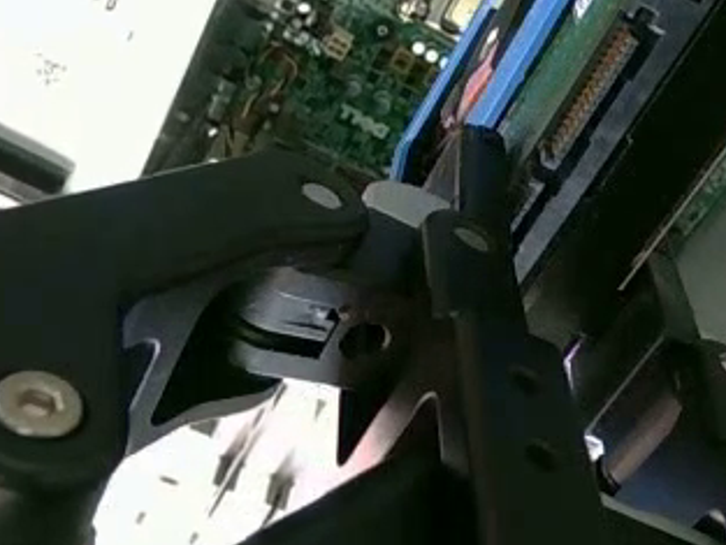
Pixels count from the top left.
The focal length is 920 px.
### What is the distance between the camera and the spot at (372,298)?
11.2 centimetres

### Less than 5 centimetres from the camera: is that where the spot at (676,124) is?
no

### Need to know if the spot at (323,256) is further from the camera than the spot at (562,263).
no

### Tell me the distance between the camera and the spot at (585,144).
13.3 centimetres

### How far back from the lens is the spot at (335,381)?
11.4 centimetres

